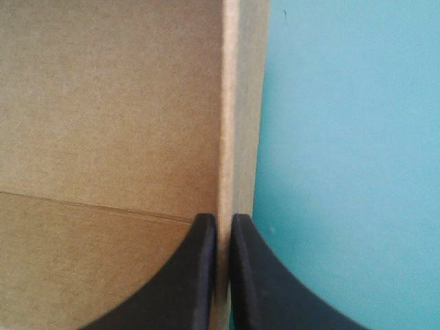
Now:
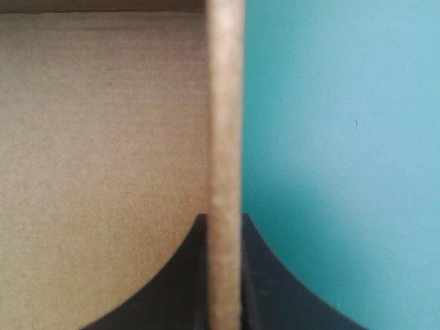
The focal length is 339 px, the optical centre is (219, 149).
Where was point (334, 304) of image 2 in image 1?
[268, 234]
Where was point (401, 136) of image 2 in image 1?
[337, 24]
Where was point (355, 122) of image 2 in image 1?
[283, 10]
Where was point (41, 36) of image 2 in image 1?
out of view
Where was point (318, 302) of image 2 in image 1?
on the gripper
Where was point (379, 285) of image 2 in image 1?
[319, 204]
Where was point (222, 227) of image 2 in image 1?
moved
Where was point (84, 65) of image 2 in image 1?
out of view
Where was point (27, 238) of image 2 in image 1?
out of view
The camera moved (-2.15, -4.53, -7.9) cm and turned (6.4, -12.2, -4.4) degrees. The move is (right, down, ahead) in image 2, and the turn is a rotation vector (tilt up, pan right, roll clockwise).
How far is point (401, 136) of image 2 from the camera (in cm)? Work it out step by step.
Same point in image 1: (337, 24)
Lens distortion: small
Corrected for the turn = (337, 24) rotated by (-6.4, 12.2, 4.4) degrees = (429, 68)
Shift in y = 68 - 136 = -68 px
Pixels from centre = 68 - 149 = -81 px
Depth = (focal length * move down - pixels from centre * move ahead) / shift = (339 * (-4.53) - (-81) * (-7.9)) / (-68) = (-1535.67 - 639.9) / (-68) = -2175.57 / (-68) = 32.0 cm
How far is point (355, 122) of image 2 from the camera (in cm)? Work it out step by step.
Same point in image 1: (283, 10)
Lens distortion: small
Corrected for the turn = (283, 10) rotated by (-6.4, 12.2, 4.4) degrees = (368, 53)
Shift in y = 53 - 122 = -69 px
Pixels from centre = 53 - 149 = -96 px
Depth = (focal length * move down - pixels from centre * move ahead) / shift = (339 * (-4.53) - (-96) * (-7.9)) / (-69) = (-1535.67 - 758.4) / (-69) = -2294.07 / (-69) = 33.2 cm
